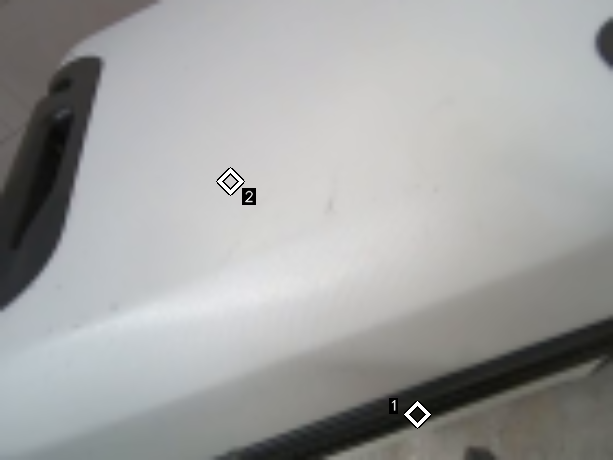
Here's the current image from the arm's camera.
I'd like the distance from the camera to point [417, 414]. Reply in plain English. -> Point [417, 414] has a depth from the camera of 18.0 cm.
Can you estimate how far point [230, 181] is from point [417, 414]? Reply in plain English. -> The straight-line distance between point [417, 414] and point [230, 181] is 13.2 cm.
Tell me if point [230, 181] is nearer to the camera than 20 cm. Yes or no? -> yes
